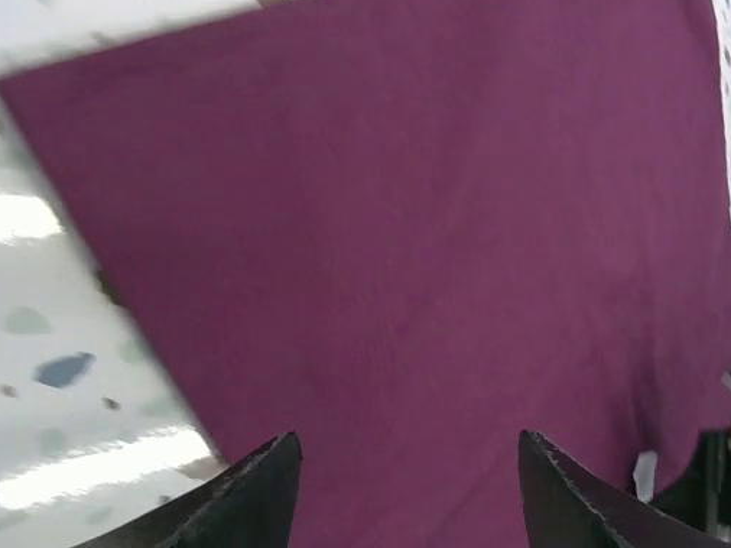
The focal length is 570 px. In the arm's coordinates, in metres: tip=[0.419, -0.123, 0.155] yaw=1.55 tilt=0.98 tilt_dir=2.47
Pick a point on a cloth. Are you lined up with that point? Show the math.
Cloth: pixel (405, 230)
Going straight down, the gripper lands at: (210, 372)
Error right in the image ≈ 0.114 m
Error up in the image ≈ 0.068 m
Image right, in the arm's axes = (cos(yaw), sin(yaw)) = (cos(1.55), sin(1.55)) = (0.021, 1.000)
Image up, in the arm's axes = (-sin(yaw), cos(yaw)) = (-1.000, 0.021)
Move = error right · image right + error up · image up = 0.114 · (0.021, 1.000) + 0.068 · (-1.000, 0.021) = (-0.066, 0.115) m
Goal = tip + move = (0.419, -0.123) + (-0.066, 0.115) = (0.353, -0.008) m
Distance to move = √((-0.066)² + 0.115²) = 0.133 m
Lined up (within 0.02 m)? 0.133 ≥ 0.02, so no
